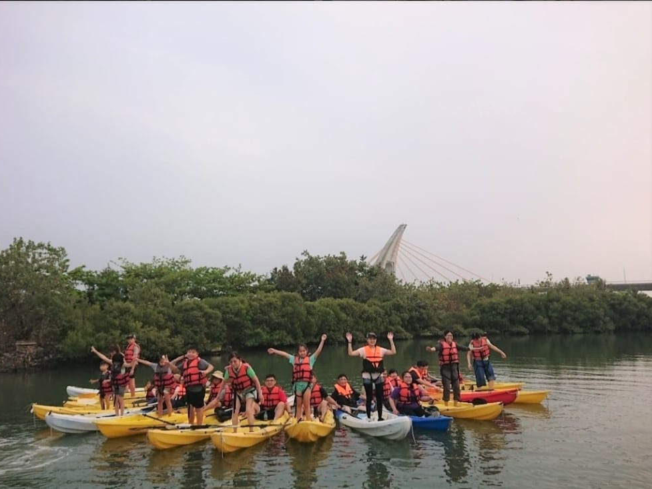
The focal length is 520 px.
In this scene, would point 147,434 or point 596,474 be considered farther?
point 147,434

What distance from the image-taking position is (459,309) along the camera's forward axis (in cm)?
5377

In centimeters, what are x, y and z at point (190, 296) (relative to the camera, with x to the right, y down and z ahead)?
(-1136, 438, 4350)

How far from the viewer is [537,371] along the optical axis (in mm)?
23516

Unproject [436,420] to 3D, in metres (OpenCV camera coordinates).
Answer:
(2.52, 4.01, 11.86)

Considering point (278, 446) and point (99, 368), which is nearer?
point (278, 446)

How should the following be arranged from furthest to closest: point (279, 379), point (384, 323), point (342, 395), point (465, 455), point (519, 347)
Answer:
point (384, 323) → point (519, 347) → point (279, 379) → point (342, 395) → point (465, 455)

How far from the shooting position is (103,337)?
2914 centimetres

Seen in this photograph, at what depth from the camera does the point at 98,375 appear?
26680 mm

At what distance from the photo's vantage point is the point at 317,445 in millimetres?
11239

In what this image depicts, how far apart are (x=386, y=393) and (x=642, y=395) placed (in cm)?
918

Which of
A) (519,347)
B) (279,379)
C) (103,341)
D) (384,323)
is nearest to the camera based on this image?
(279,379)

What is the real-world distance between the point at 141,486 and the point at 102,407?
5.58 m

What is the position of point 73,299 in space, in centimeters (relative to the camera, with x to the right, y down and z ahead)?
(-1485, 327, 3048)

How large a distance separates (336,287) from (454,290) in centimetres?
1552

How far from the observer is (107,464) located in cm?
1031

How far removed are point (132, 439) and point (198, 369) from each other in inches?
96.6

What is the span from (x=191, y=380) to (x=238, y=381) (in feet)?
3.61

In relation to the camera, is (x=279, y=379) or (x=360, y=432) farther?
(x=279, y=379)

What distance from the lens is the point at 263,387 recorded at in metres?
12.3

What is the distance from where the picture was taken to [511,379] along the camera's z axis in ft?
70.8

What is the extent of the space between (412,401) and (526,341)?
1372 inches

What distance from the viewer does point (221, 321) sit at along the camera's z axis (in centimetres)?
3653
